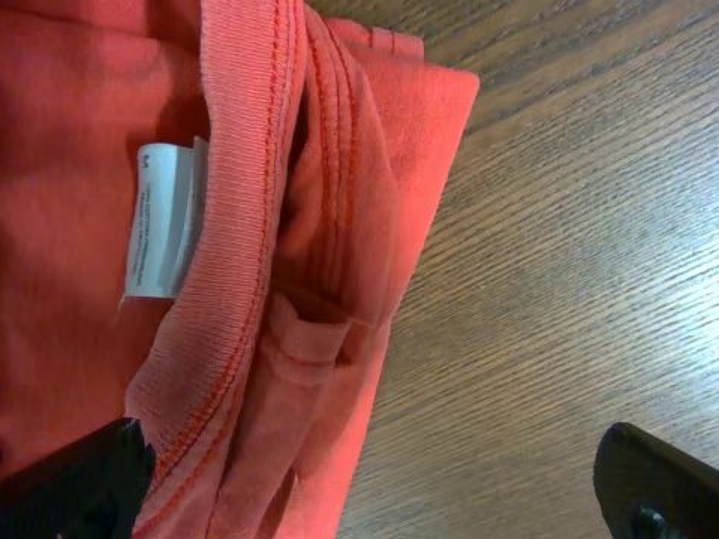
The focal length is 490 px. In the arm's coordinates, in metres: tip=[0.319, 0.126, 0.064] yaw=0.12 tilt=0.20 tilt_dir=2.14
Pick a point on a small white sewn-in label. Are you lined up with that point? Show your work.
Small white sewn-in label: at (171, 165)
Spot straight below the gripper: (391, 316)
Offset right in the picture ≈ -0.046 m
Offset up in the picture ≈ 0.053 m
Picture right, in the arm's axes = (cos(yaw), sin(yaw)) = (cos(0.12), sin(0.12)) = (0.993, 0.120)
Picture up, in the arm's axes = (-sin(yaw), cos(yaw)) = (-0.120, 0.993)
Move = offset right · picture right + offset up · picture up = -0.046 · (0.993, 0.120) + 0.053 · (-0.120, 0.993) = (-0.052, 0.047) m
Goal = tip + move = (0.319, 0.126) + (-0.052, 0.047) = (0.267, 0.173) m
Distance to move = √((-0.052)² + 0.047²) = 0.070 m
Lined up (within 0.02 m)? 0.070 ≥ 0.02, so no
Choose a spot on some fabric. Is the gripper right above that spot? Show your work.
Fabric: at (44, 84)
Spot straight below the gripper: (391, 316)
Offset right in the picture ≈ -0.077 m
Offset up in the picture ≈ 0.070 m
Picture right, in the arm's axes = (cos(yaw), sin(yaw)) = (cos(0.12), sin(0.12)) = (0.993, 0.120)
Picture up, in the arm's axes = (-sin(yaw), cos(yaw)) = (-0.120, 0.993)
Move = offset right · picture right + offset up · picture up = -0.077 · (0.993, 0.120) + 0.070 · (-0.120, 0.993) = (-0.085, 0.060) m
Goal = tip + move = (0.319, 0.126) + (-0.085, 0.060) = (0.234, 0.186) m
Distance to move = √((-0.085)² + 0.060²) = 0.104 m
Lined up (within 0.02 m)? 0.104 ≥ 0.02, so no
